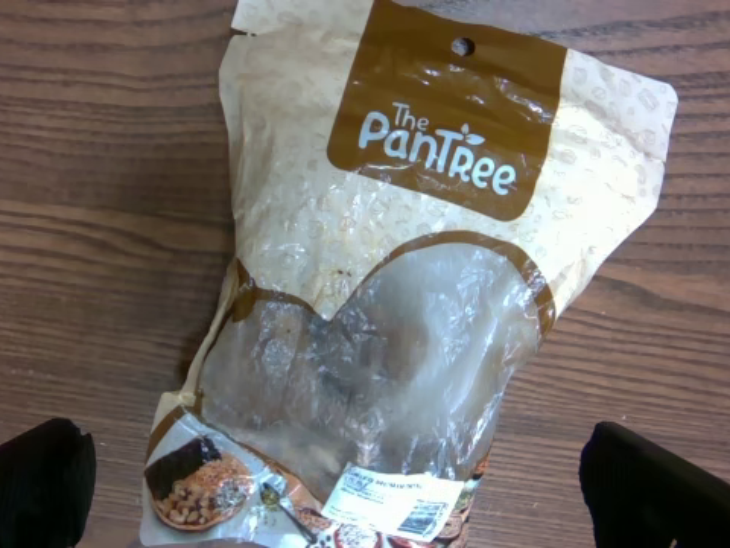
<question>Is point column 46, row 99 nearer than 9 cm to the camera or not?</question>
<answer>no</answer>
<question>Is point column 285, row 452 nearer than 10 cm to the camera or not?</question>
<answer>no</answer>
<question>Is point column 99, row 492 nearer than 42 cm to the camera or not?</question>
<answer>yes</answer>
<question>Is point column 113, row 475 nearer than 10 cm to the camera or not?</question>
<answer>no</answer>
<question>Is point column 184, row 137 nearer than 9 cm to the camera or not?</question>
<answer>no</answer>
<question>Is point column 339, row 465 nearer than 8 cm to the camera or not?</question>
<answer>no</answer>
